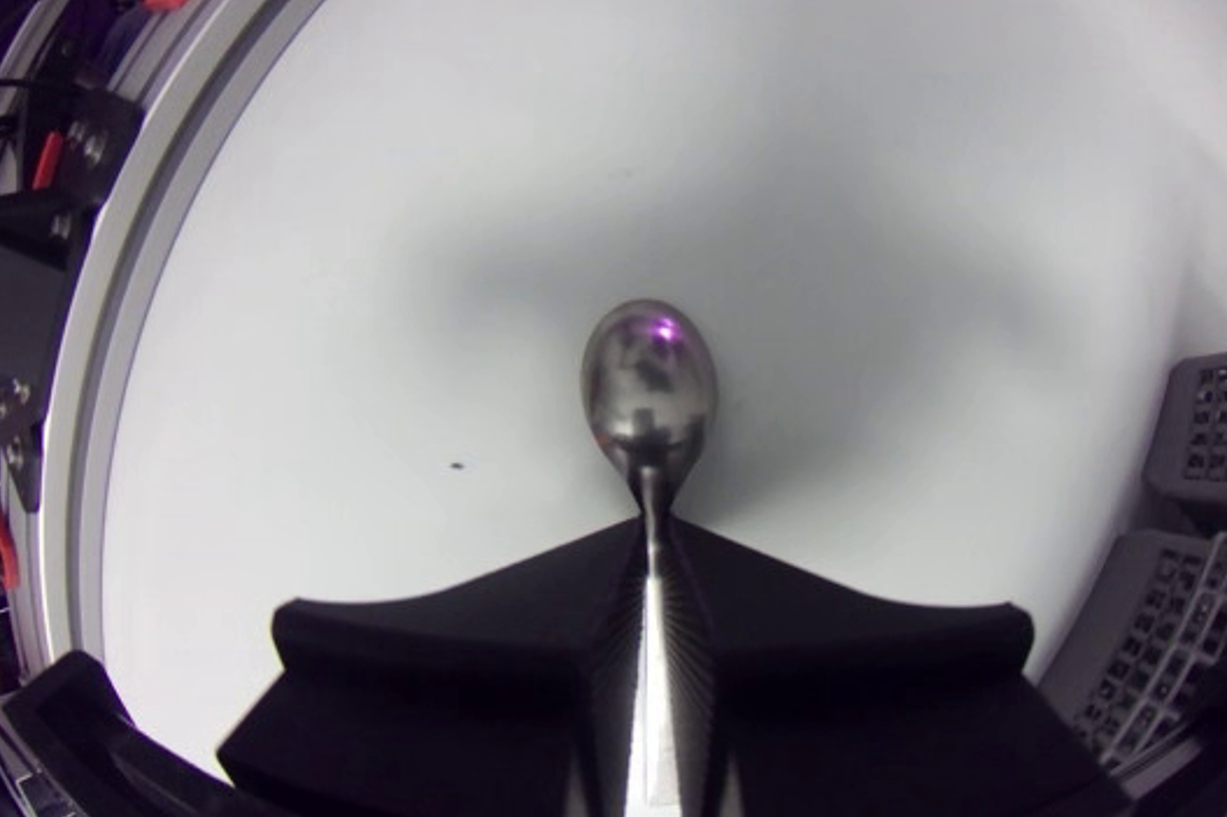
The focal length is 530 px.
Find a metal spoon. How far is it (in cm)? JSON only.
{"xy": [648, 380], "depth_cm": 10.5}
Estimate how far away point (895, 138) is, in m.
0.123
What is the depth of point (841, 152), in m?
0.123
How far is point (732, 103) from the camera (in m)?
0.124
